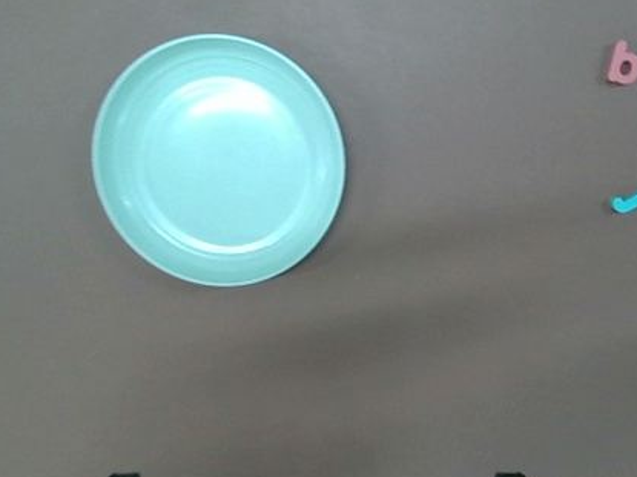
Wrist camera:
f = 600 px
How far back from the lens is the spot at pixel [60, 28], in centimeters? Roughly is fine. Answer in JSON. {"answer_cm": 49}
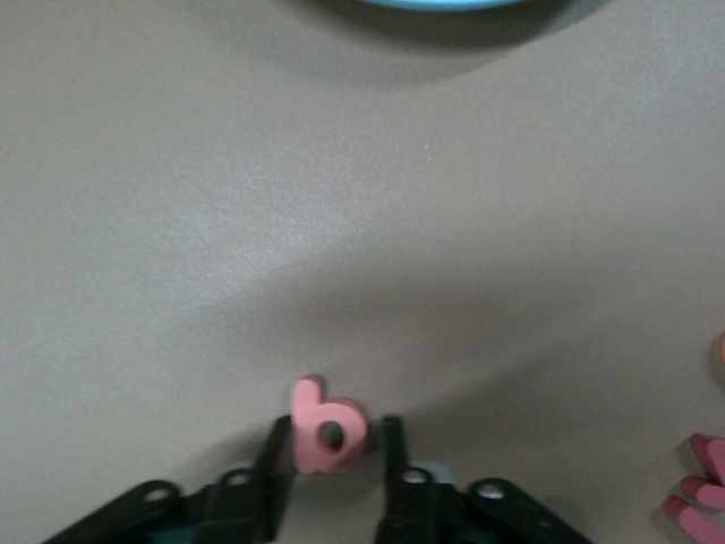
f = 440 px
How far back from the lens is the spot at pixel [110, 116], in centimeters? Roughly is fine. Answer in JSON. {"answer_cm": 16}
